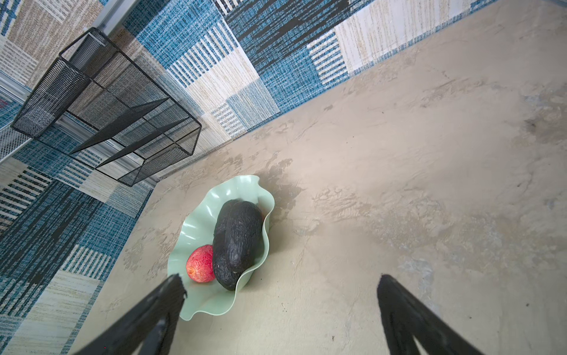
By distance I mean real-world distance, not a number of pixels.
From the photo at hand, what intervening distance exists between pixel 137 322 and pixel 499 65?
49.8 centimetres

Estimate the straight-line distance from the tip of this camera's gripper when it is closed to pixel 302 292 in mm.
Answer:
207

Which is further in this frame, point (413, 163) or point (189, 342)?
point (189, 342)

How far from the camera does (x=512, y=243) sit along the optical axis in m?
0.194

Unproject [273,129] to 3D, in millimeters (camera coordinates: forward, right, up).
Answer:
(562, -19, 121)

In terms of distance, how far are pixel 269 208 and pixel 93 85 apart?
0.641m

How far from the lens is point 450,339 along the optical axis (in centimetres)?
6.0

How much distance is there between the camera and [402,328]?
0.260ft

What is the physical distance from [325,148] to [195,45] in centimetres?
41.0

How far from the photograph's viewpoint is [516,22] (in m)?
0.333

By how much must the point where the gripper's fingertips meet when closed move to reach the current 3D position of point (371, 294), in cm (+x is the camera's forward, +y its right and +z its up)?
(13.7, 10.7, -7.9)

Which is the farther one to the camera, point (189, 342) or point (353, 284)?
point (189, 342)

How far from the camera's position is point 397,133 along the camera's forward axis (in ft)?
1.101

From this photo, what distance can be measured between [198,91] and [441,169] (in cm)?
60.3

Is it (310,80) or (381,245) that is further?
(310,80)

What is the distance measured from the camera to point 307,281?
0.915 ft

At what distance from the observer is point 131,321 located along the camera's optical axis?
0.218ft

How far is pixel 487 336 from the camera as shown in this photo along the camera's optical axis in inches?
6.76

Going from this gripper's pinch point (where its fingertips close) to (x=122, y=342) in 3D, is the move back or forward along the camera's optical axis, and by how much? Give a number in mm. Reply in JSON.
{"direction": "back", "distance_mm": 34}

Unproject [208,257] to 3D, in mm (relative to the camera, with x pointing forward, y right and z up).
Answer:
(340, -123, -131)

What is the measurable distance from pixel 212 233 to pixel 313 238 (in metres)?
0.225

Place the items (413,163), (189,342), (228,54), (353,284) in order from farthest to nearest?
1. (228,54)
2. (189,342)
3. (413,163)
4. (353,284)

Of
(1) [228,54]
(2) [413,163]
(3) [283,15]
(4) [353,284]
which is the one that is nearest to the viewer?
(4) [353,284]

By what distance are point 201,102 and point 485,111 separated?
2.095ft

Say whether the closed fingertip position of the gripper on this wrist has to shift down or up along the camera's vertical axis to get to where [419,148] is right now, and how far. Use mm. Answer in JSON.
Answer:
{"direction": "up", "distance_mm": 88}

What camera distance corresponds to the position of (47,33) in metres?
0.483

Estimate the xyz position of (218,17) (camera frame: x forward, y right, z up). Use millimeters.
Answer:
(460, -142, 340)
